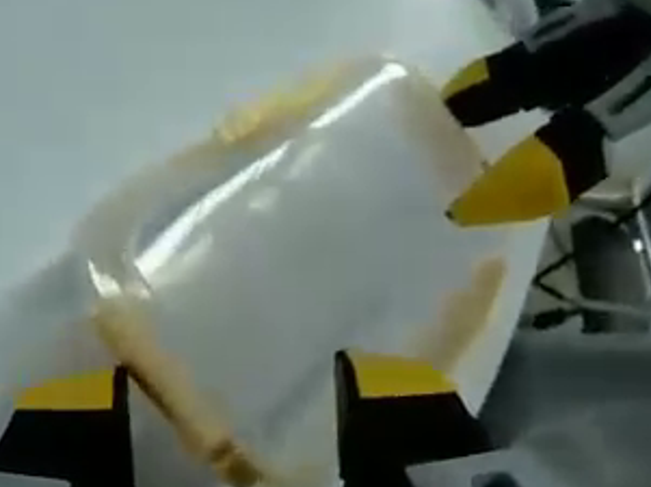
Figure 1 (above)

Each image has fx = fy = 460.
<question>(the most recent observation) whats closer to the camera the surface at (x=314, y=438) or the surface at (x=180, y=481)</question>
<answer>The surface at (x=180, y=481).</answer>
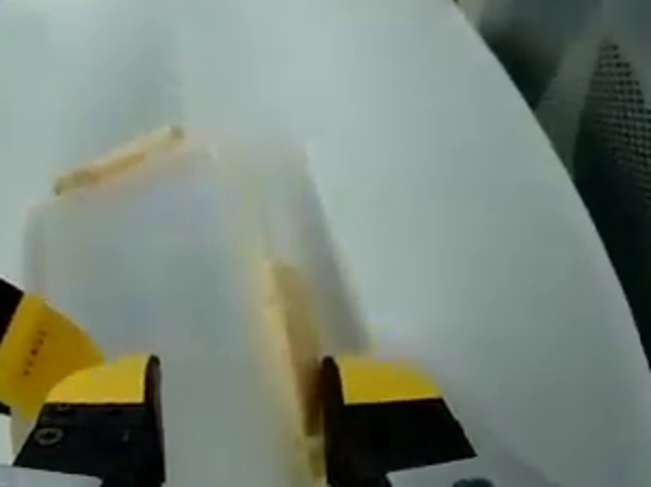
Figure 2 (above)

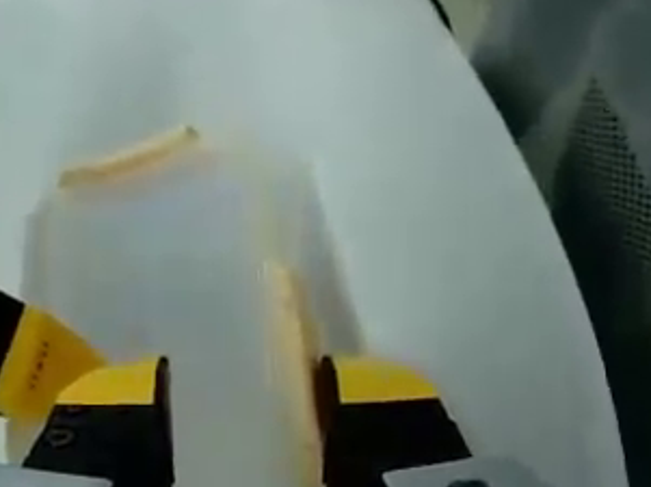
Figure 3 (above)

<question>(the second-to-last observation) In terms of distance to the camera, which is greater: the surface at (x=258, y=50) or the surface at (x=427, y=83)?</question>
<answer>The surface at (x=258, y=50).</answer>
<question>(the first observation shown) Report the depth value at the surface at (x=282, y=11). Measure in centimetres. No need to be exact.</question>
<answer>28 cm.</answer>
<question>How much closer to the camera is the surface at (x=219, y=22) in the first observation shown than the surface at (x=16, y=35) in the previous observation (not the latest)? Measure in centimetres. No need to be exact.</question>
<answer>12 cm.</answer>
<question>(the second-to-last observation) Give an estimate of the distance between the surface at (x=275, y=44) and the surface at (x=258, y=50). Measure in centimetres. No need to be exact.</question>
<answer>1 cm.</answer>
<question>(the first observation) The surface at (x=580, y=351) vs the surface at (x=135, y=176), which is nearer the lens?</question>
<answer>The surface at (x=135, y=176).</answer>
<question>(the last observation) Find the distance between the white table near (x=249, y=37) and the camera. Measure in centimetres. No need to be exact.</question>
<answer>26 cm.</answer>
